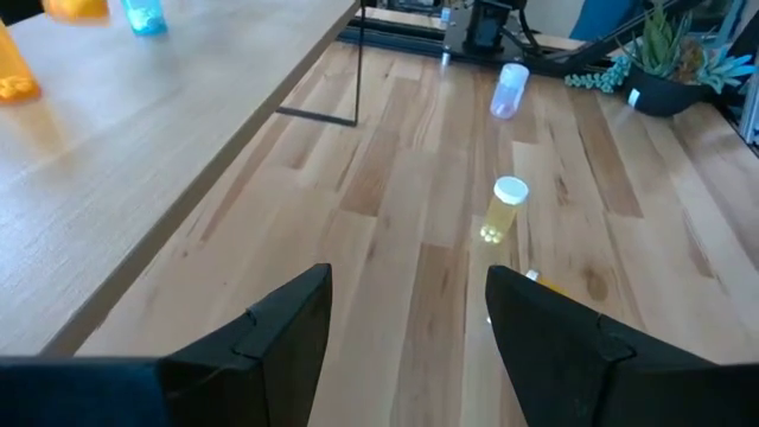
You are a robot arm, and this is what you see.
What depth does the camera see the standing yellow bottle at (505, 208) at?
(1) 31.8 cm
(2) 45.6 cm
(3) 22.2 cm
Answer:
1
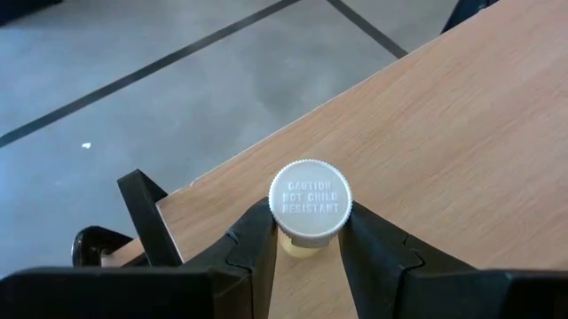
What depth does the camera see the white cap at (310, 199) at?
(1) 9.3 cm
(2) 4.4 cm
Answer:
1
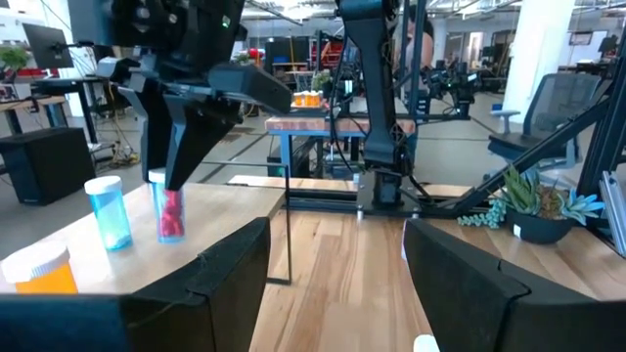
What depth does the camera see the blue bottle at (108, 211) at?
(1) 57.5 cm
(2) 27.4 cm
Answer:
2
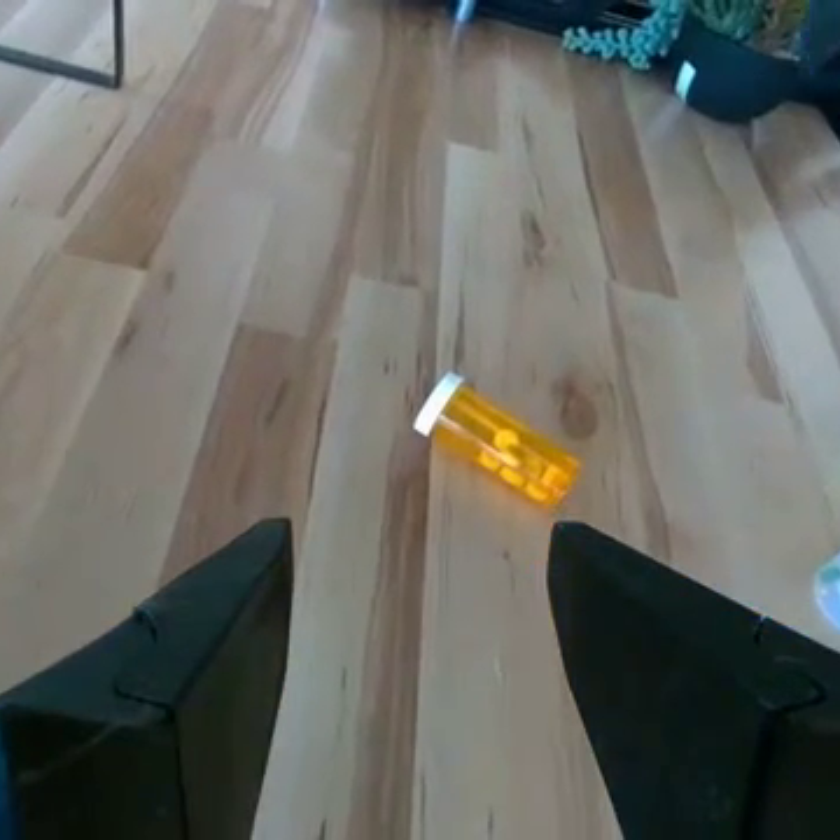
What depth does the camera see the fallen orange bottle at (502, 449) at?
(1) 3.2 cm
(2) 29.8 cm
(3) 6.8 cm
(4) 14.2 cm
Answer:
2
